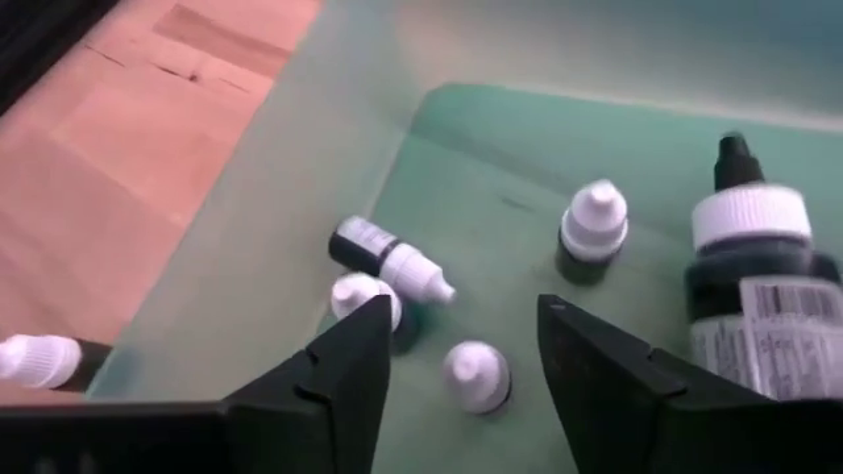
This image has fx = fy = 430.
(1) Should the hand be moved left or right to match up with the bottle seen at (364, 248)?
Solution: left
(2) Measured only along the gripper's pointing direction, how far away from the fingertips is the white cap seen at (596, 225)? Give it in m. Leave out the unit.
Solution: 0.02
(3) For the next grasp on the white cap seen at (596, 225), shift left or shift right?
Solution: right
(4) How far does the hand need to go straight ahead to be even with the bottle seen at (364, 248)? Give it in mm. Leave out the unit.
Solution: 41
